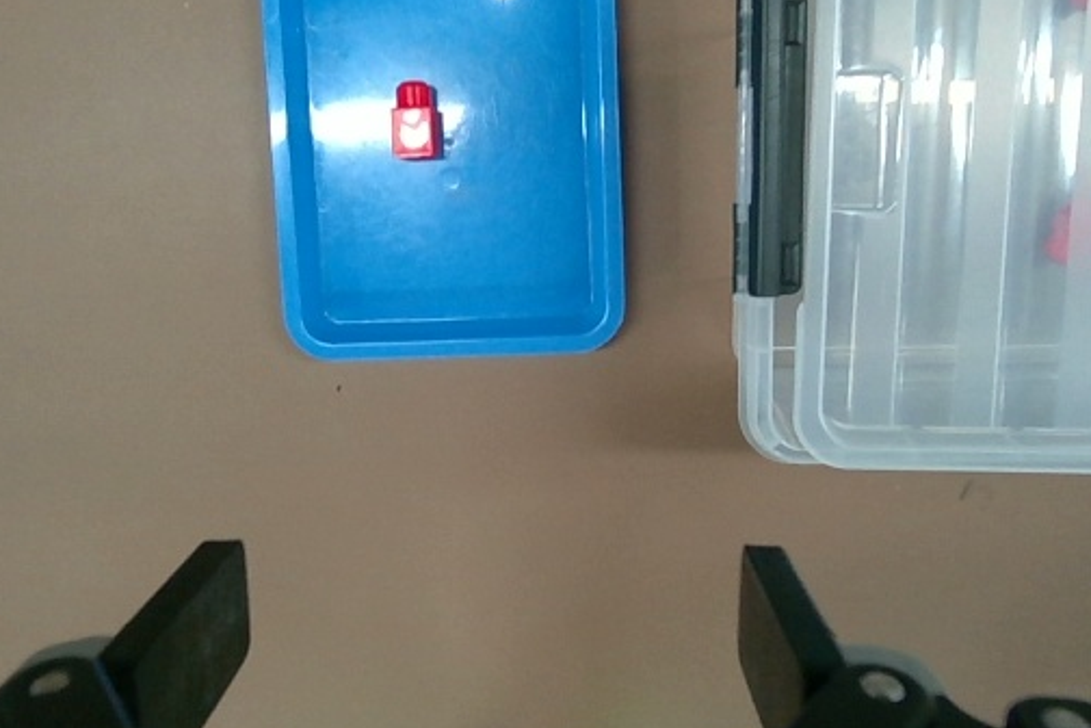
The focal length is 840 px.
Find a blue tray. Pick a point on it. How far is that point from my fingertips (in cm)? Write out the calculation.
Where the fingertips would meet: pixel (493, 595), depth ~ 16.4 cm
Blue tray: pixel (483, 248), depth ~ 66.8 cm
Ahead = object depth - fingertip depth = 66.8 - 16.4 = 50.4 cm
Right of the fingertips ~ -3.9 cm
Down from the fingertips ~ -8.6 cm
Total distance = sqrt(ahead**2 + right**2 + down**2) = sqrt(50.4**2 + (-3.9)**2 + (-8.6)**2) = 51.3 cm
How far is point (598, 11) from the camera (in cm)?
62.2
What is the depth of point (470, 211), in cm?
66.4
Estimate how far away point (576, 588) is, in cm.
69.9
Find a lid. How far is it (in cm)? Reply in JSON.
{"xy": [1007, 144], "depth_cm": 51.5}
